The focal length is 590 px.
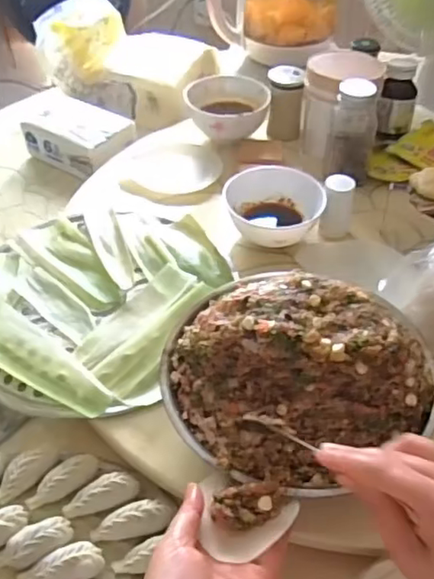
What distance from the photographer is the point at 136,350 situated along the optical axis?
0.56 m

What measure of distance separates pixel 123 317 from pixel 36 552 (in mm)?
238

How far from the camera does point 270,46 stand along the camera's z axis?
3.222 ft

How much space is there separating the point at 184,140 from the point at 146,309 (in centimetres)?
31.6

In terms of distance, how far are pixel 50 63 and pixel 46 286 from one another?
464 millimetres

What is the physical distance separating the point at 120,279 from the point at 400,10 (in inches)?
20.70

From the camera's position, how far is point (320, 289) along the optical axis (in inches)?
18.30

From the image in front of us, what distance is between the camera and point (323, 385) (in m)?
0.44

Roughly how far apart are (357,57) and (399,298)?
359 millimetres

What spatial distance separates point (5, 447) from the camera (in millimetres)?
527

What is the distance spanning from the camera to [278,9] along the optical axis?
0.94m

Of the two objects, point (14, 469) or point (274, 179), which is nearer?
point (14, 469)

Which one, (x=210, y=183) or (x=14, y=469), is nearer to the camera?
(x=14, y=469)

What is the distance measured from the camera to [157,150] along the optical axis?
0.81 m

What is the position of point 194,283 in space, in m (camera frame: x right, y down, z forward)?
(-0.022, -0.004, 0.602)

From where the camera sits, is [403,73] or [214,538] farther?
[403,73]

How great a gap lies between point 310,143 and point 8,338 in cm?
44.0

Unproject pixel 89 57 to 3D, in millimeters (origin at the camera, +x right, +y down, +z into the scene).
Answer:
(-180, -326, 905)

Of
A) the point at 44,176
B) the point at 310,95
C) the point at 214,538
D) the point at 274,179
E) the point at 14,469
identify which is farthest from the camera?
the point at 44,176

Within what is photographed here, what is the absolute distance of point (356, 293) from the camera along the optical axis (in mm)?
460

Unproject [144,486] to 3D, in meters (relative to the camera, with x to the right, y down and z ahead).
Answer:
(-0.062, 0.171, 0.497)

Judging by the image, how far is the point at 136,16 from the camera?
1.28 metres

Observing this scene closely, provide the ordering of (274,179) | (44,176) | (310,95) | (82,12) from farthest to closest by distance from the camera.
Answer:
(82,12) > (44,176) > (310,95) > (274,179)
